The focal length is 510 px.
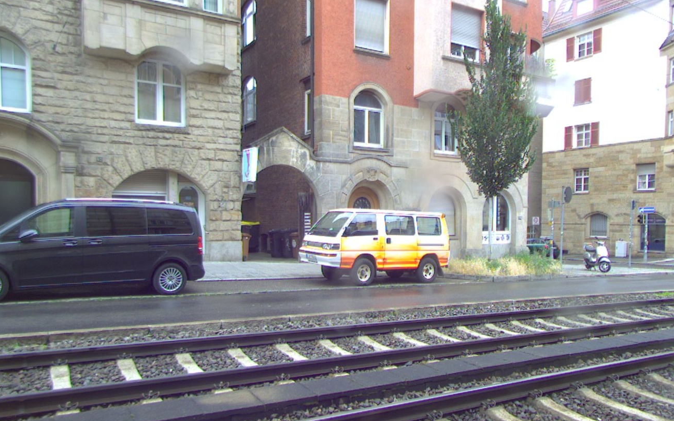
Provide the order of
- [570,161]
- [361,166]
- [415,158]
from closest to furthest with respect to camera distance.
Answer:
[361,166] < [415,158] < [570,161]

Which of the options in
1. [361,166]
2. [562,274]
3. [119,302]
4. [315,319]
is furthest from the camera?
[361,166]

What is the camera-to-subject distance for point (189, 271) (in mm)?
10806

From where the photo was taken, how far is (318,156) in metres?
17.9

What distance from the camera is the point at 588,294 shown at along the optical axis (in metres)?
11.8

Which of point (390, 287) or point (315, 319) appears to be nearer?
point (315, 319)

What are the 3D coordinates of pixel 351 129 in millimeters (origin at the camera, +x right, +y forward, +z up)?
(627, 22662, 3431)

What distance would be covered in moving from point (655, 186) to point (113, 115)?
1330 inches

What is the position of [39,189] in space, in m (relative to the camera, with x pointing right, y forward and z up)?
(-7.91, 13.54, 0.53)

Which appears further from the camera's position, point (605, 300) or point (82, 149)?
point (82, 149)

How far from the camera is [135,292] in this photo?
1014 cm

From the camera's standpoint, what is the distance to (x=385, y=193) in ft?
64.7

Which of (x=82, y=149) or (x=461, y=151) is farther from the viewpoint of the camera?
(x=461, y=151)

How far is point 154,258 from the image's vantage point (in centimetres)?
1036

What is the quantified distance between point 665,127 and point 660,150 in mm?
1436

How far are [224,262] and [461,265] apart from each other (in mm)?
7338

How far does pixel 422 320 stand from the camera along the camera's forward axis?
27.2 ft

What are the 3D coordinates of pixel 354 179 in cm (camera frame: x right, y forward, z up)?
(65, 1903, 109)

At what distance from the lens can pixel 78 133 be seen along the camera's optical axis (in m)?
14.0

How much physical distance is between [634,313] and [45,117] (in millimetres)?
14752

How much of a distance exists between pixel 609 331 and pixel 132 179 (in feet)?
42.5

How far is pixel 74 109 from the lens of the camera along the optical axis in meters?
14.0

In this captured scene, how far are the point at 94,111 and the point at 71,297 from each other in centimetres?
646
